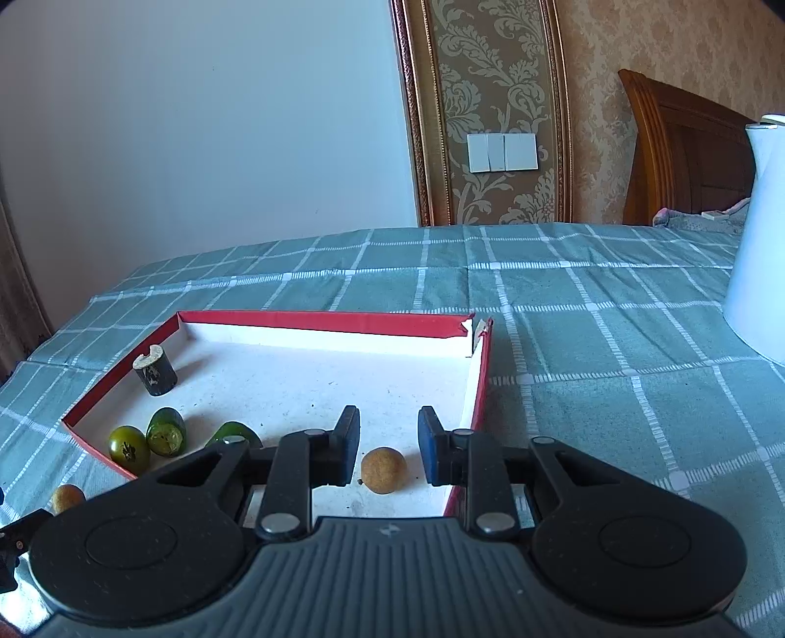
Would the brown round fruit at x=384, y=469 make it through a 10mm-wide passage? Reply YES or NO. -> NO
